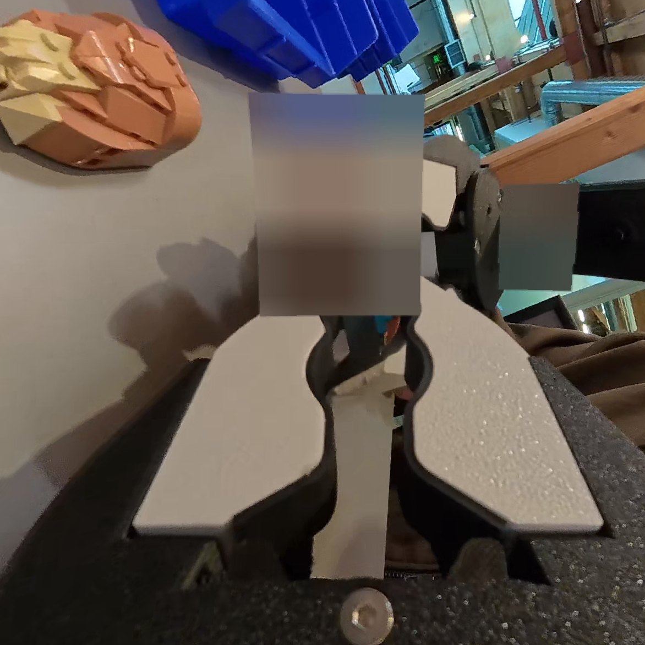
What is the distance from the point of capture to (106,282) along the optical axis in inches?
6.13

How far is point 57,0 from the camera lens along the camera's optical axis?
0.606 ft

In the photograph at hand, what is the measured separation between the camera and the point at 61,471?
12.1 cm

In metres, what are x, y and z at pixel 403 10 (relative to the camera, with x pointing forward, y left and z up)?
(0.726, -0.142, 0.524)

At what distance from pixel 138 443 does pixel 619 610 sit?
7.4 cm

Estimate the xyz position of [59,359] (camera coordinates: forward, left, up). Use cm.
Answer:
(13.1, 7.0, -1.0)

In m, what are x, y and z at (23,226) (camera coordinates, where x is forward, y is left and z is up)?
(0.136, 0.083, 0.027)

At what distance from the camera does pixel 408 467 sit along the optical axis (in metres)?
0.072

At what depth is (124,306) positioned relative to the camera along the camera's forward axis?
15.9 centimetres

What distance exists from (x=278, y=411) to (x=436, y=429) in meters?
0.029

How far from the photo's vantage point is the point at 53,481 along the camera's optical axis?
0.388ft

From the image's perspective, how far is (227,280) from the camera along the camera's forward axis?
0.730 feet

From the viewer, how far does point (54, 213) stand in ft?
0.481

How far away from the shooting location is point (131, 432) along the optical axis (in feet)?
0.269
